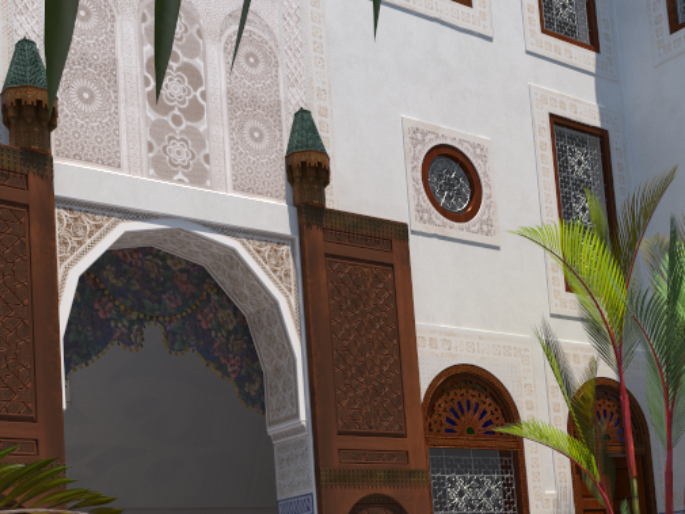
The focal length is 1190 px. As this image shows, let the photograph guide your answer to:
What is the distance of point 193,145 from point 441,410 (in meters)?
1.60

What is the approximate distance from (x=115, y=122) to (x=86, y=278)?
619mm

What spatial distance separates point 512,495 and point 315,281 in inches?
58.4

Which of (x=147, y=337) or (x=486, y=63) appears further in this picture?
(x=147, y=337)

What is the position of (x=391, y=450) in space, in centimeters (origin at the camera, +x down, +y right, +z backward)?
(83, 21, -510)

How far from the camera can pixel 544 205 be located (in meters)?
6.20

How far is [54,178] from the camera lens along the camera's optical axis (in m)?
4.61

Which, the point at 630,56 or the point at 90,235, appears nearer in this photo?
the point at 90,235

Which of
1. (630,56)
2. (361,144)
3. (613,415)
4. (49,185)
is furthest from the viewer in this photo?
(630,56)

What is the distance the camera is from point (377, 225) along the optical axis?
5.40 metres

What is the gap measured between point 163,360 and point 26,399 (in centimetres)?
307

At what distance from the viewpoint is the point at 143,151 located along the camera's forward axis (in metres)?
4.88

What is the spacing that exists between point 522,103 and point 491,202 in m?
0.65

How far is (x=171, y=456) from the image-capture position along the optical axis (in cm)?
713

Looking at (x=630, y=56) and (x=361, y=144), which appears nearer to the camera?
(x=361, y=144)

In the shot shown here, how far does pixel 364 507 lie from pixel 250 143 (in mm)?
1605

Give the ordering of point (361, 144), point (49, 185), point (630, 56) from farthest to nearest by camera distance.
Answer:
point (630, 56), point (361, 144), point (49, 185)

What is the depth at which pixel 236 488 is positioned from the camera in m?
7.32

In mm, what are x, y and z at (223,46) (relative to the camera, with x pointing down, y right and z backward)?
(-859, -488, -5256)

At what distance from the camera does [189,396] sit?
24.0 feet

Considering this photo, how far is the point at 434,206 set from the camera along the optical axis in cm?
574

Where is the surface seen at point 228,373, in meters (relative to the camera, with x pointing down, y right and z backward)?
(0.50, -0.49, -5.14)

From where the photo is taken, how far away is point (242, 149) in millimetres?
5165
